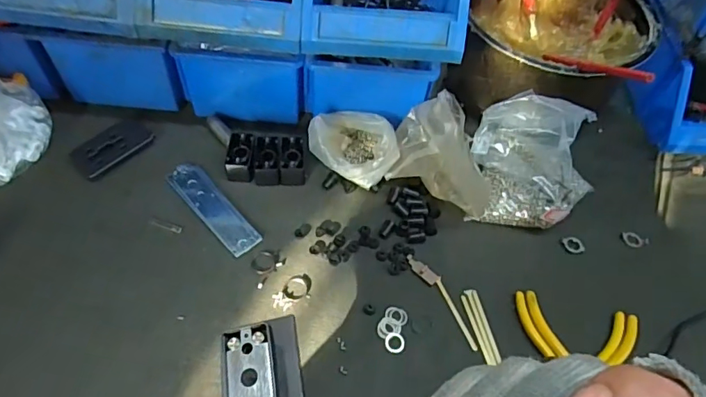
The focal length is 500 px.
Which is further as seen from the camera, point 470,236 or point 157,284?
point 470,236

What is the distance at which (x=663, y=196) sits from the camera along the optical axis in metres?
0.62

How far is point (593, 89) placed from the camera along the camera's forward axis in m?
0.66

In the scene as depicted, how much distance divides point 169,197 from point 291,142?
0.15 meters

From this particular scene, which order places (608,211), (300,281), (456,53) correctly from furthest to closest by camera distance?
(608,211) > (300,281) > (456,53)

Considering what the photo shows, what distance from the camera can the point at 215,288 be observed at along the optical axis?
1.684 ft

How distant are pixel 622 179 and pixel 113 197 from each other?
2.014ft

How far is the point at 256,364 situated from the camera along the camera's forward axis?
1.064 ft

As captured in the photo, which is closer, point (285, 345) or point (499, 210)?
point (285, 345)

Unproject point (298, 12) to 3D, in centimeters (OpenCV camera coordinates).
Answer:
(-5.0, -17.2, 45.6)

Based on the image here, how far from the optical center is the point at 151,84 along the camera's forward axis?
23.94 inches

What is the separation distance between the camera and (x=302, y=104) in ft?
2.11

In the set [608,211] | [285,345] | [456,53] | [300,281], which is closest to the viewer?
[285,345]

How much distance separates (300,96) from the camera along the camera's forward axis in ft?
2.07

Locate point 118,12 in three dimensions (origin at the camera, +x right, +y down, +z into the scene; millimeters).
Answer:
(-217, -173, 455)

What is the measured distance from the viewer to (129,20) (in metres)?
0.46

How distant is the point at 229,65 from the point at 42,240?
0.907 ft

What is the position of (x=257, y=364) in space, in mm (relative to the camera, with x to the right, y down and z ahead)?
(-62, 108, 325)

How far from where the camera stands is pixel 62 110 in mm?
630

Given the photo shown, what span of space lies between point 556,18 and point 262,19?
1.312ft

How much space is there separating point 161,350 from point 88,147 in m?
0.27

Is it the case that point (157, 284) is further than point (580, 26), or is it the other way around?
point (580, 26)

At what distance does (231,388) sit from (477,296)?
291mm
